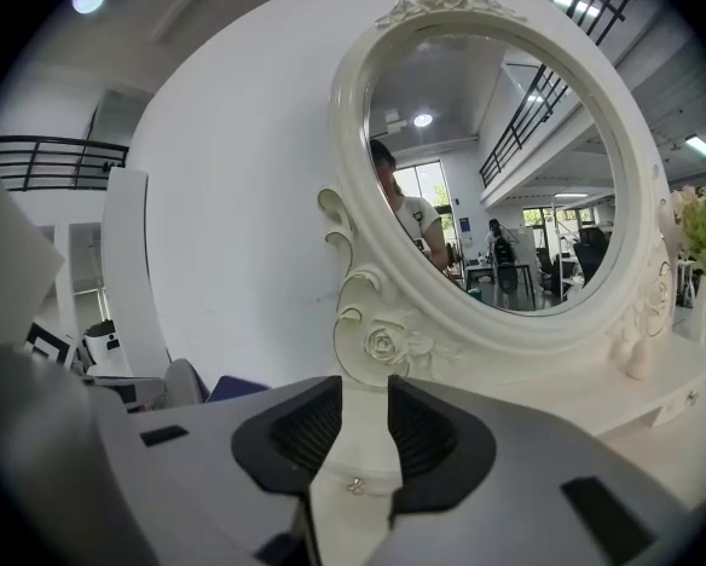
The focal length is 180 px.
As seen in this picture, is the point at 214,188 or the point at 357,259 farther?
the point at 214,188

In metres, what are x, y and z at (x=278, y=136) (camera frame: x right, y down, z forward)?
(-0.157, -0.304, 0.311)

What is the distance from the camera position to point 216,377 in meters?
0.535

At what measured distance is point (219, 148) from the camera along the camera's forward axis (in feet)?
1.246

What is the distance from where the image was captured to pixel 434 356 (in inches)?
8.93

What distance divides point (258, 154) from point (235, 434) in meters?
0.472

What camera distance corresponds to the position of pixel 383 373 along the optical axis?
25.7 cm

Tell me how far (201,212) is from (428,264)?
60.3 centimetres

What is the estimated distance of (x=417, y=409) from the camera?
72 millimetres

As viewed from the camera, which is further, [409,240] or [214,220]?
[214,220]

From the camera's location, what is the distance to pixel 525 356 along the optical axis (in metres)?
0.174

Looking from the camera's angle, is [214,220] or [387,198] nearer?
[387,198]

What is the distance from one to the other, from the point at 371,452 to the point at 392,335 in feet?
0.472

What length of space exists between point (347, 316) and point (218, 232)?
0.410 meters

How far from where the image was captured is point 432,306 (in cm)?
20.9

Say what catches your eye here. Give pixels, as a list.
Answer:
- mirror (505, 162)
- small knob (356, 485)

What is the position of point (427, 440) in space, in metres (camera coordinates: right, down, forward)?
(0.032, 0.070, 0.062)

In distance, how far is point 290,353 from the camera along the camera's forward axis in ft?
1.209
